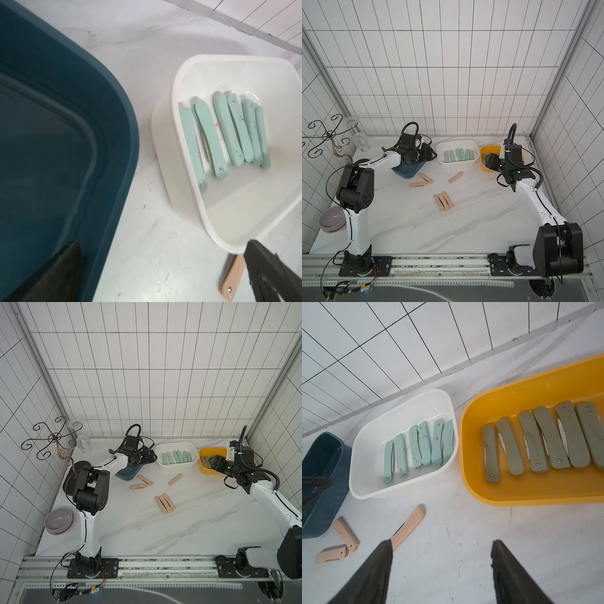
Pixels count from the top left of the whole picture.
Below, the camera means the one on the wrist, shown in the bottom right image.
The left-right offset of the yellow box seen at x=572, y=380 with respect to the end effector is 182mm to the right.
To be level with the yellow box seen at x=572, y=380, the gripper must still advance 195mm.
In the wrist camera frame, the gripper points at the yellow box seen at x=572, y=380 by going up.
